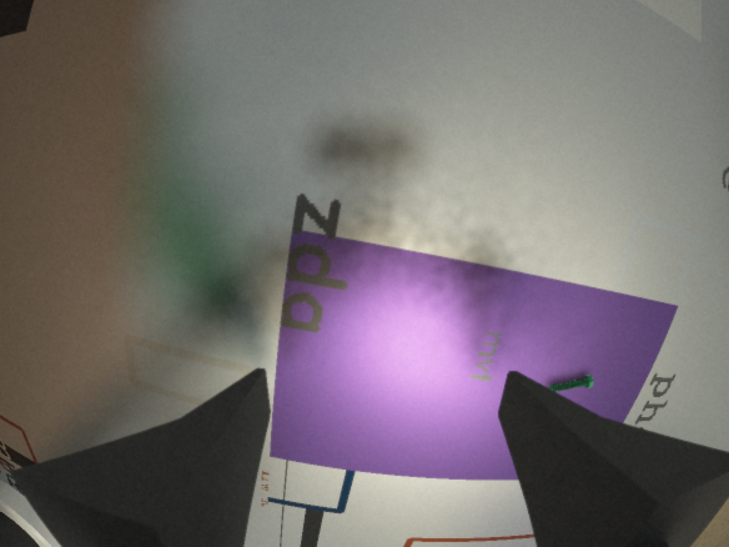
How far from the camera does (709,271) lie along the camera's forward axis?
0.113 metres

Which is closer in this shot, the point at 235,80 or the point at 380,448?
the point at 235,80

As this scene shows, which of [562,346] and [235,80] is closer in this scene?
[235,80]

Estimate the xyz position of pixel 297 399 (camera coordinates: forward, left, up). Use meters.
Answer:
(0.129, 0.024, -0.045)

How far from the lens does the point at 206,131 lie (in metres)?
0.101

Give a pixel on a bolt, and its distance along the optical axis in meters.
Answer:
(573, 384), 0.124 meters

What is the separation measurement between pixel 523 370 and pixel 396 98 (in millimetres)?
101

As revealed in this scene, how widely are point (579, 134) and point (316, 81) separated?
0.082 meters

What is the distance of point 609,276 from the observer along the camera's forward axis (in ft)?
0.374

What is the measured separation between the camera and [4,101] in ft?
0.304

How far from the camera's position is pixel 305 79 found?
9.6 cm

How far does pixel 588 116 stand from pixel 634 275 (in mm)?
60

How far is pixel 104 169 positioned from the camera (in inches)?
4.07

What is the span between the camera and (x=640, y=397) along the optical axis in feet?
0.432

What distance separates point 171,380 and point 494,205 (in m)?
0.130

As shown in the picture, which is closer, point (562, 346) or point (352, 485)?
point (562, 346)

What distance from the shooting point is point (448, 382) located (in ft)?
0.414

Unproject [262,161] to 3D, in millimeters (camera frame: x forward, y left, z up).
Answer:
(104, 30, 32)
